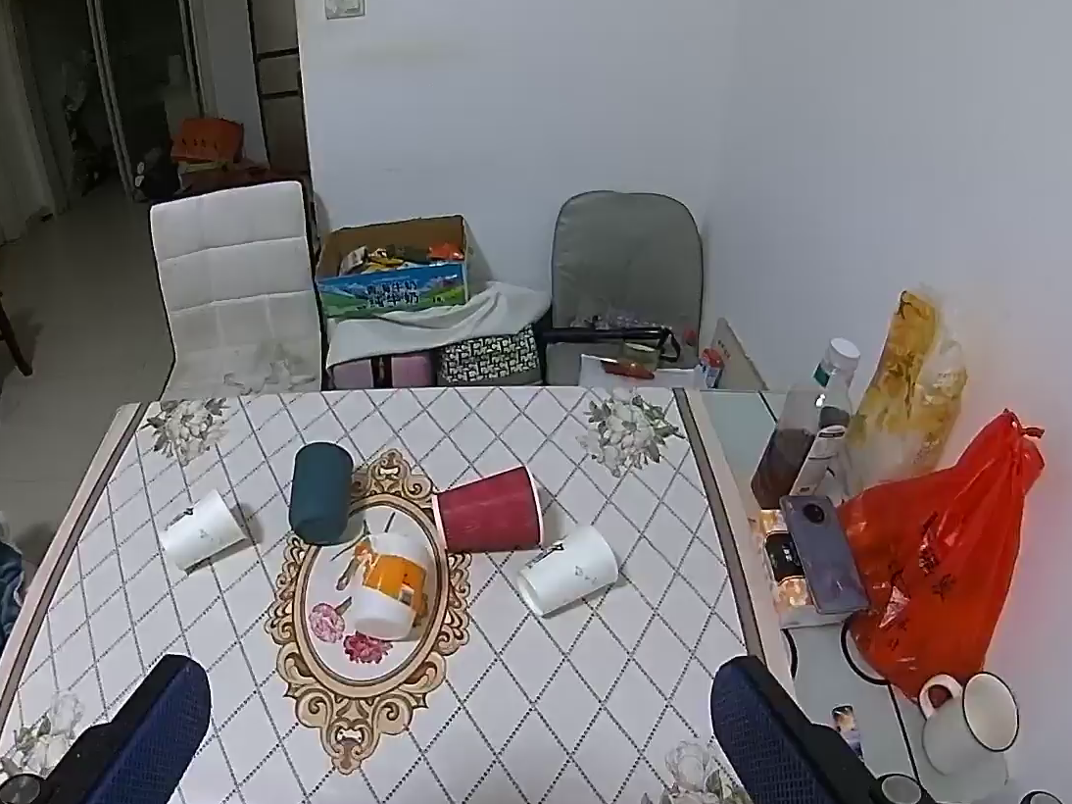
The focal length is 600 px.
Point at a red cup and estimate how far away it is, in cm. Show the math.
Pixel: (494, 513)
Endpoints: (441, 535), (539, 503)
Size in the image = √((539 - 441)² + (535 - 503)²) = 103 px
Physical size ≈ 10.7 cm
Distance = focal length · physical size / size in the image = 600 · 10.7 / 103 = 62.3 cm
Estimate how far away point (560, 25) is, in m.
1.024
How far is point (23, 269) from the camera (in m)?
3.018
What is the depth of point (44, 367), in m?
2.228
